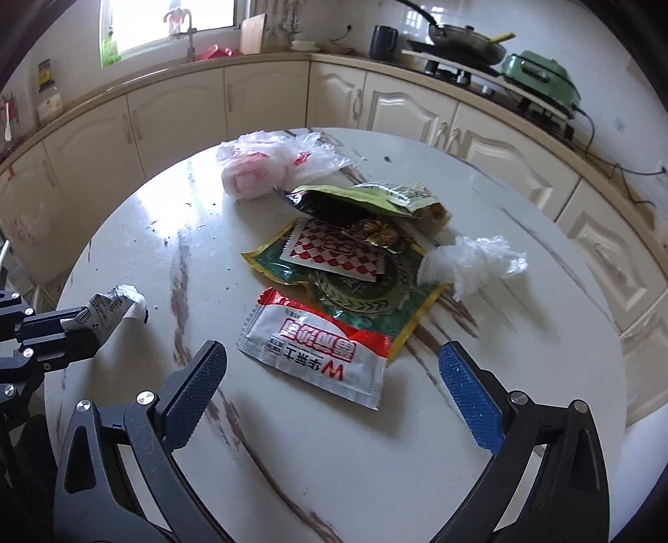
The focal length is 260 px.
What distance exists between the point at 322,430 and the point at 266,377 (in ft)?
0.118

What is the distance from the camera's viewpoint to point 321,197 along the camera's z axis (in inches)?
6.31

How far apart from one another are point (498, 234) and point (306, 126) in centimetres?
122.1

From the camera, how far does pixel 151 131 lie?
726mm

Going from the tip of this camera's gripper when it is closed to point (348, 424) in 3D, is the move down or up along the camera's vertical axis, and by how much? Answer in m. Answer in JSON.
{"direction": "down", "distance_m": 0.034}

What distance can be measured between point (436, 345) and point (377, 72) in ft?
3.005

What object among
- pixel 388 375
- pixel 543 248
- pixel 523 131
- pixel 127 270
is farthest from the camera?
pixel 523 131

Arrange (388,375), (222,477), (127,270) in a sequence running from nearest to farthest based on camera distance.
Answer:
(222,477)
(388,375)
(127,270)

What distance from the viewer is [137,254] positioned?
0.150 m

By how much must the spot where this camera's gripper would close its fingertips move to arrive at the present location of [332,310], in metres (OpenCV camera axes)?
(0.000, -0.015, 0.006)

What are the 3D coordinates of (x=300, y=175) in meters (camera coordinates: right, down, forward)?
(-0.025, -0.078, 0.205)

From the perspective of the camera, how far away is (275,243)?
0.165 m

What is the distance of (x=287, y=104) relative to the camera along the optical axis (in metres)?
1.026

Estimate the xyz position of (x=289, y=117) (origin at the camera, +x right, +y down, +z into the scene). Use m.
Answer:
(-0.203, -0.732, 1.084)

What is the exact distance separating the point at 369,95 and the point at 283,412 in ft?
3.195

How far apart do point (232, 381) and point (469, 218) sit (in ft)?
0.761

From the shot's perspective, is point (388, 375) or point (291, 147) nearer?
point (388, 375)

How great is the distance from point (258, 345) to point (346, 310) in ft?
0.162

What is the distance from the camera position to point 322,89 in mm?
942

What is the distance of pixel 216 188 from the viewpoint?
207 mm

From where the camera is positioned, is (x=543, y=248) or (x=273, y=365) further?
(x=543, y=248)

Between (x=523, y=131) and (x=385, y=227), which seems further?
(x=523, y=131)

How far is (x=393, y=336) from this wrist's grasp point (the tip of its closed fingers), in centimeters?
3.1

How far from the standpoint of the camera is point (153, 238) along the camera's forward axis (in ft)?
0.530

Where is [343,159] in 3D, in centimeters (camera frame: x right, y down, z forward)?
(1.2, -10.4, 23.1)

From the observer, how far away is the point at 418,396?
111 mm

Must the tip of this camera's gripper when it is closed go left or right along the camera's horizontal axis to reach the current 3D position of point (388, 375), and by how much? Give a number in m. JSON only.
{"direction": "right", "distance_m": 0.027}
